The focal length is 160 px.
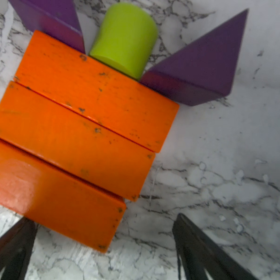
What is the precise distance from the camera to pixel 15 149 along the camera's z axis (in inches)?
2.84

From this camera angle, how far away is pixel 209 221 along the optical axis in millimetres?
117

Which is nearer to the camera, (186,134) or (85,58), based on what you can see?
(85,58)

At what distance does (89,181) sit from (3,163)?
4.6cm

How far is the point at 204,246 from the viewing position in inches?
3.14

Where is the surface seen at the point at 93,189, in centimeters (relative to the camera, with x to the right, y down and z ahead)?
(-2.6, 2.5, 8.3)

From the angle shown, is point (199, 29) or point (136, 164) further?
point (199, 29)

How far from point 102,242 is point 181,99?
3.49 inches

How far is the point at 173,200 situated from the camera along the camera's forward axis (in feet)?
0.364

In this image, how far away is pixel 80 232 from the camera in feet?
0.267

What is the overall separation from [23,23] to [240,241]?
188 millimetres

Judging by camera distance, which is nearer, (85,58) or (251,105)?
(85,58)

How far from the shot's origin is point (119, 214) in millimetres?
87

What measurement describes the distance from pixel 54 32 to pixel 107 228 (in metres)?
0.101

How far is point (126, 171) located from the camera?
0.288ft

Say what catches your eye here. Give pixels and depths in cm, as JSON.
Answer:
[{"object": "lime-green stub", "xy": [123, 38], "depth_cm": 8.3}]

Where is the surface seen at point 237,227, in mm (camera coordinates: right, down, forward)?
(63, 54, 123)

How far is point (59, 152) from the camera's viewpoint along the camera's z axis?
0.078 m
